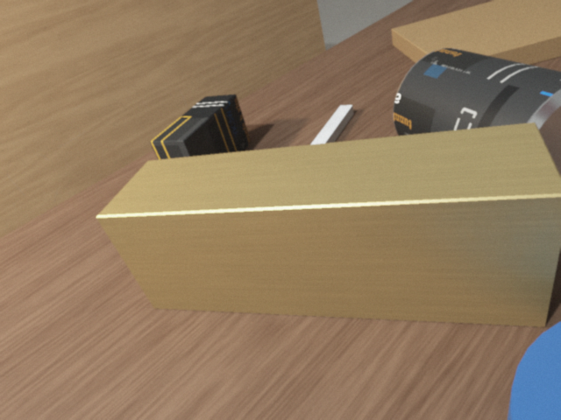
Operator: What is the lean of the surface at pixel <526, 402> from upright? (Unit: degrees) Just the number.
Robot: 90
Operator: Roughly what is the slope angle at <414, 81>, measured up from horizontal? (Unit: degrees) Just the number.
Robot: 44
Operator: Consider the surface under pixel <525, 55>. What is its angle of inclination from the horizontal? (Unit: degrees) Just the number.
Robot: 90
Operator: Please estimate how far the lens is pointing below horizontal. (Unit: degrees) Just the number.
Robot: 35
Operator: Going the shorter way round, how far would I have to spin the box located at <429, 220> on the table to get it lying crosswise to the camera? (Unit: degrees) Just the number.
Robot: 15
